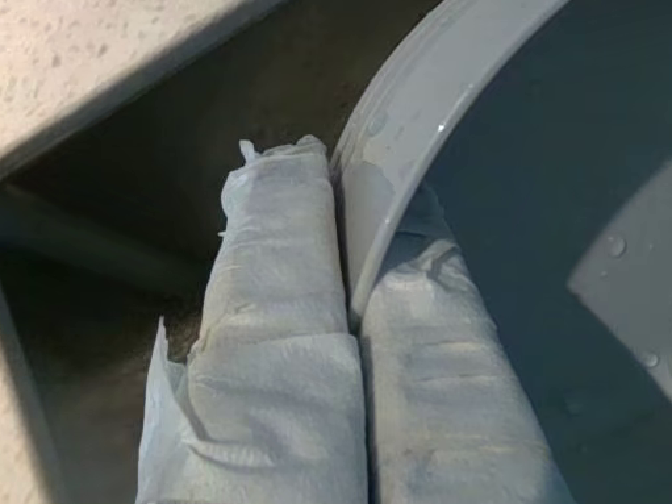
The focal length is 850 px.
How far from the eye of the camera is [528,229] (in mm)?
171

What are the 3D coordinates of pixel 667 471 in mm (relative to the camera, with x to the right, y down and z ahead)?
(67, 45, 181)

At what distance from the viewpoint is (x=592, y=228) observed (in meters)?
0.174

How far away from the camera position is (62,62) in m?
0.289

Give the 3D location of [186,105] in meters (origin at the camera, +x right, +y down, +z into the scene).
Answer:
(-0.062, -0.060, 0.339)

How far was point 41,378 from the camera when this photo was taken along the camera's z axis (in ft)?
0.953

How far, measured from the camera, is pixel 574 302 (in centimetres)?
18.1

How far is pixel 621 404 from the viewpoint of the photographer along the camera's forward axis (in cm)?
18.6

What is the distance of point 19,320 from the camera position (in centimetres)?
29.5

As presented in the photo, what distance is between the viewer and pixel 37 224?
33.0 cm

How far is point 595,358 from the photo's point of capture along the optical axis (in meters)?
0.185

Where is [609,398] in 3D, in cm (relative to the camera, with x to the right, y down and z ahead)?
(5.7, 3.1, 18.6)

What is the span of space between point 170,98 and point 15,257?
0.087 metres

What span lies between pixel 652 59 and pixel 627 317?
0.179 ft
